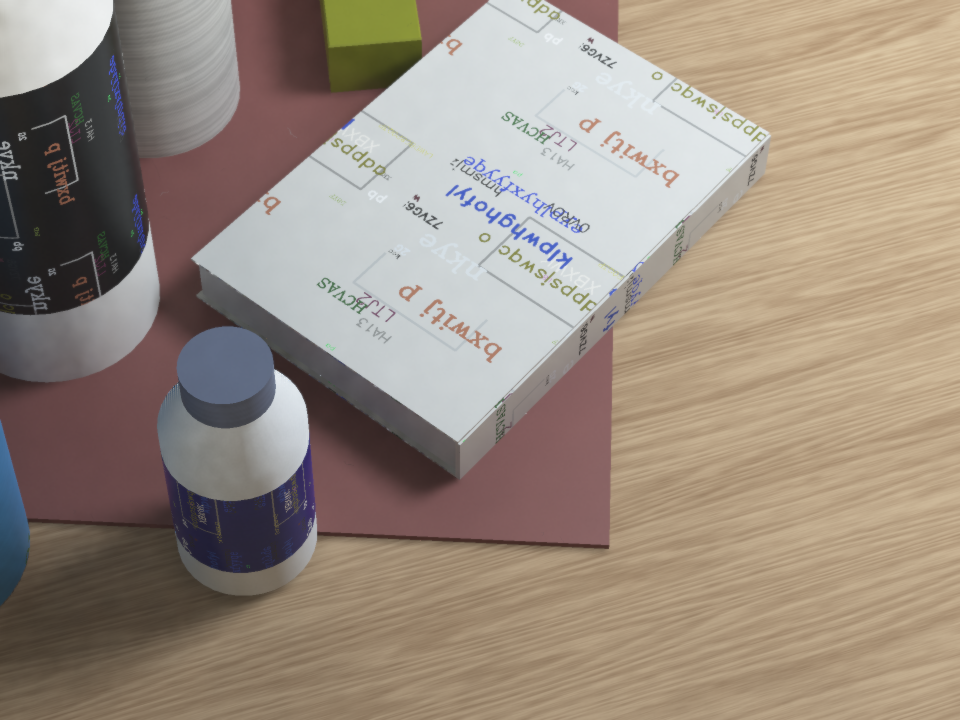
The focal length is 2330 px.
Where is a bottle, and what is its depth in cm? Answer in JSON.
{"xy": [237, 465], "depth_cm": 73.1}
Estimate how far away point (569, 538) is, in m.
0.804
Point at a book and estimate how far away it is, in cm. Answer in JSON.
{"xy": [481, 225], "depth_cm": 85.7}
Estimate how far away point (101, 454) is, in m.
0.823
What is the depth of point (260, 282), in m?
0.840
